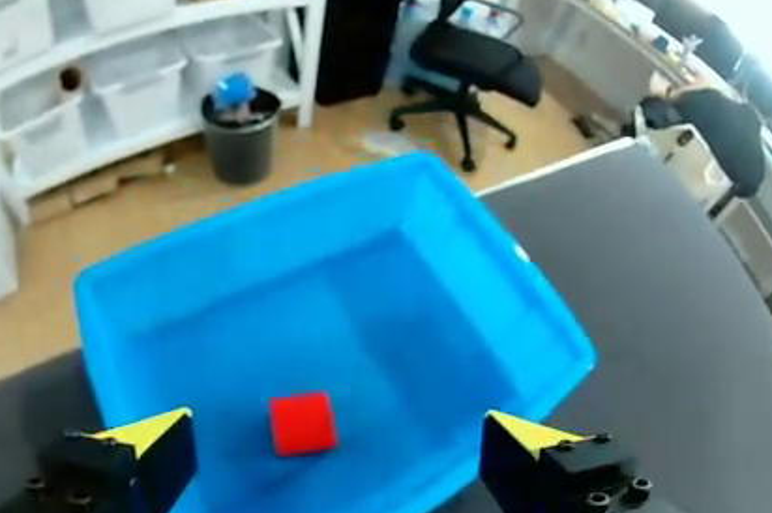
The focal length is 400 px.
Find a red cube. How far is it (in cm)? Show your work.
Pixel: (304, 420)
Endpoints: (270, 428), (334, 420)
Apparent size = √((334 - 270)² + (428 - 420)²) = 64 px
Real size ≈ 3.1 cm
Distance = focal length × real size / apparent size = 400 × 3.1 / 64 = 19.4 cm
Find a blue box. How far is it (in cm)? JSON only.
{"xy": [173, 272], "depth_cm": 19.8}
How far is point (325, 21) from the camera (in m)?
1.269
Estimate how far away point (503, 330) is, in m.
0.235
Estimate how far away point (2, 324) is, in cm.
87.9
